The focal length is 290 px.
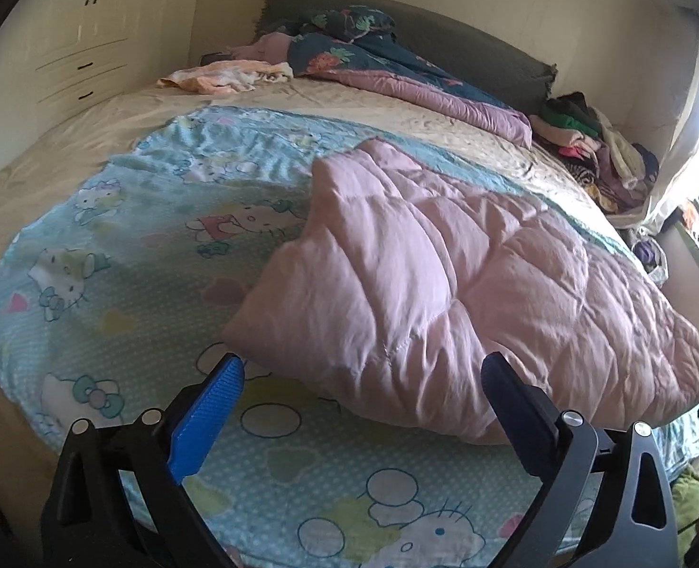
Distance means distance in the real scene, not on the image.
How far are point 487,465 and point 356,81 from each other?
1.310 metres

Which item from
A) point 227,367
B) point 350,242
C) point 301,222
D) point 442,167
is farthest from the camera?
point 442,167

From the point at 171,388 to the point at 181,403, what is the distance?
11.1cm

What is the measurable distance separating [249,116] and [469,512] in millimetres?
713

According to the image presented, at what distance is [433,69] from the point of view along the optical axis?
1122 millimetres

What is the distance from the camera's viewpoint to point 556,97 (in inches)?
58.07

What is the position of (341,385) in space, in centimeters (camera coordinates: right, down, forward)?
(-0.3, 4.1, 11.2)

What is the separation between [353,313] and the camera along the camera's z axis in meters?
0.110

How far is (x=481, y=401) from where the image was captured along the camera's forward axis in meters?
0.118

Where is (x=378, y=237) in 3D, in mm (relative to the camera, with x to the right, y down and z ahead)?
(13, -21, 128)

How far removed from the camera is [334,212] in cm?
12.8

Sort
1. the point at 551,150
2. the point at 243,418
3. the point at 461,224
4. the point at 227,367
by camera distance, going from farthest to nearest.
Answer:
the point at 551,150, the point at 461,224, the point at 243,418, the point at 227,367

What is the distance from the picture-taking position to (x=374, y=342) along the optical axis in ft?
0.366

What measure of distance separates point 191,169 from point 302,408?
0.357m

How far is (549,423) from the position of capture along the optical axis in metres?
0.061

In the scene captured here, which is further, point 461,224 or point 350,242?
point 461,224

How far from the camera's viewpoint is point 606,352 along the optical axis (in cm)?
13.5

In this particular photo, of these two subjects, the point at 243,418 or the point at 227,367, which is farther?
the point at 243,418

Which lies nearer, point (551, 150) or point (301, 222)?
point (301, 222)

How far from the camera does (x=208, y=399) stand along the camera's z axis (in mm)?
80

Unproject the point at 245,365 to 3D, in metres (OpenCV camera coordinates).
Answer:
(-0.070, 0.054, 0.182)

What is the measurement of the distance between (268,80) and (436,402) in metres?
1.165

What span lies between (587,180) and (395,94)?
1276 mm
